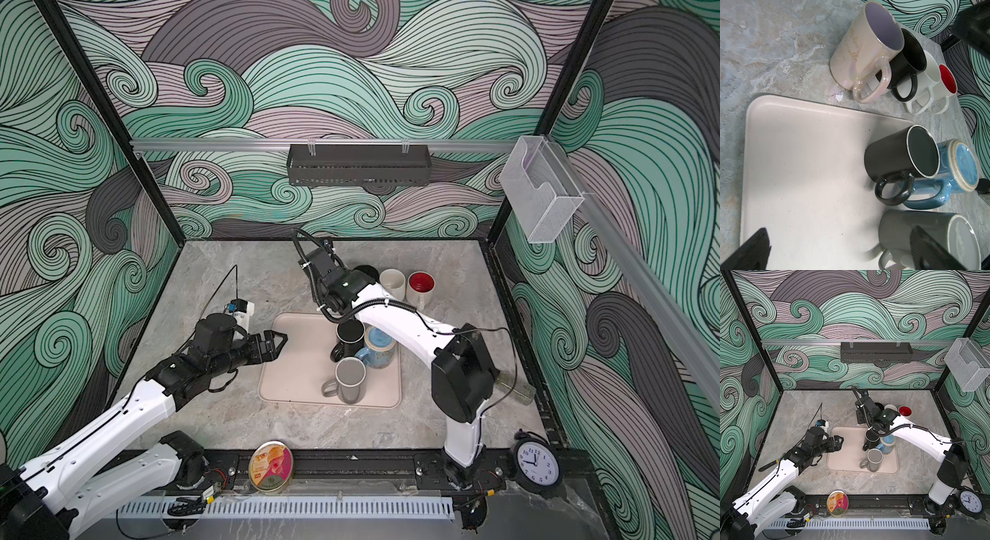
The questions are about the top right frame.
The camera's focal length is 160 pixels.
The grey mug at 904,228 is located 20.3 centimetres from the end effector's fingertips.
